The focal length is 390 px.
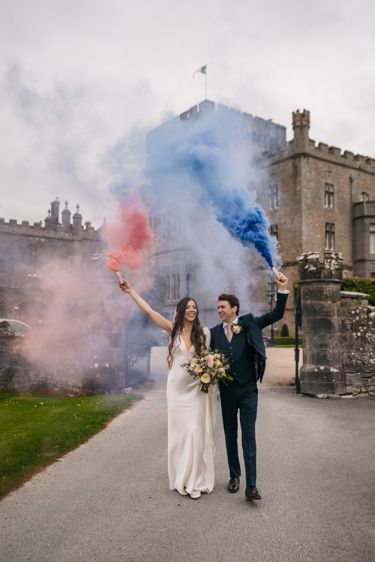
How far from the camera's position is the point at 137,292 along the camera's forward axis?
13.0 meters

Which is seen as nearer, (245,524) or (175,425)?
(245,524)

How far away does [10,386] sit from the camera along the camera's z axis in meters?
11.6

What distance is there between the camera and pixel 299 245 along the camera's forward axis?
2921 centimetres

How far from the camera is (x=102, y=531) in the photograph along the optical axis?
3429 mm

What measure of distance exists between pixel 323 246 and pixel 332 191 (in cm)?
448

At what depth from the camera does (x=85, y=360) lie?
1081 cm

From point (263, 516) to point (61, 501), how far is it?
2066 millimetres

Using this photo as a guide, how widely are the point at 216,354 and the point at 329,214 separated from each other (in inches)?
1149

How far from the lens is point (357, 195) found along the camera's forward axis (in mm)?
32173

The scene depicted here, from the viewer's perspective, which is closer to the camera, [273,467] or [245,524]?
[245,524]

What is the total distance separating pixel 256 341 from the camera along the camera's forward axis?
4390 mm

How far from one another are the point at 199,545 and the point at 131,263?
7.51 metres

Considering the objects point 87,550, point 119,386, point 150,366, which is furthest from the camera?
point 150,366

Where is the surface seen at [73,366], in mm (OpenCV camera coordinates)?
(-3212, 2419, 11043)

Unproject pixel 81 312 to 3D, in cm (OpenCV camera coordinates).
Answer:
(-305, 90, 1127)

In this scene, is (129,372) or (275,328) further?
(275,328)

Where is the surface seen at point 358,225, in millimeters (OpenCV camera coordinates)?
(13692, -4484, 31440)

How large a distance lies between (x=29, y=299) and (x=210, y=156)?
31.8 meters

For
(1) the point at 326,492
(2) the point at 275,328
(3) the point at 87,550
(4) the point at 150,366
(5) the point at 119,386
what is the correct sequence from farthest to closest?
(2) the point at 275,328 > (4) the point at 150,366 > (5) the point at 119,386 > (1) the point at 326,492 > (3) the point at 87,550

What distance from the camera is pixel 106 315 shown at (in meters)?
11.0

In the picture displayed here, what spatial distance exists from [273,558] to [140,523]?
1221 mm

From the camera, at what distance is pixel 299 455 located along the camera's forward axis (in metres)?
5.53
